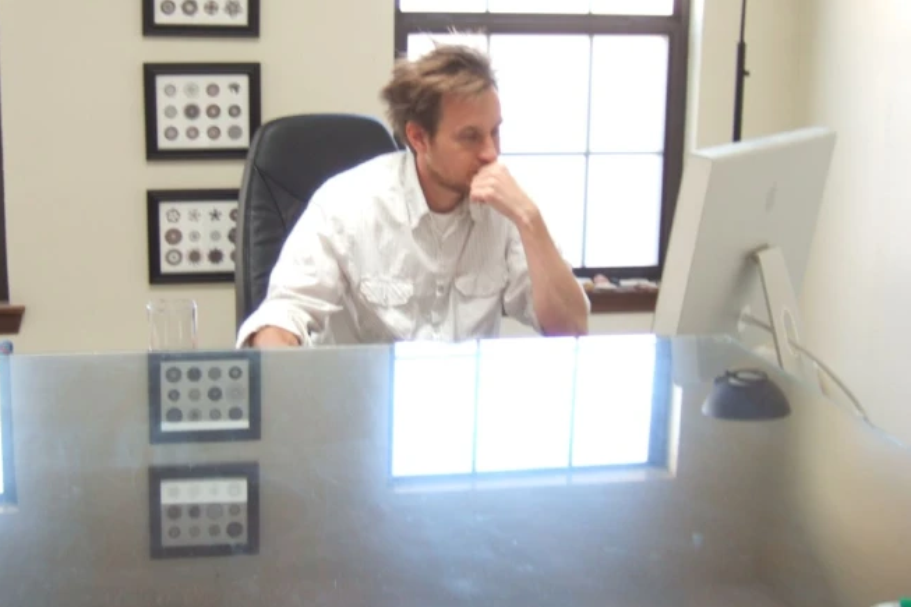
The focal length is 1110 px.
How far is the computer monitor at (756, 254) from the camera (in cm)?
149.7
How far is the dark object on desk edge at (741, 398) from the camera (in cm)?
130.9
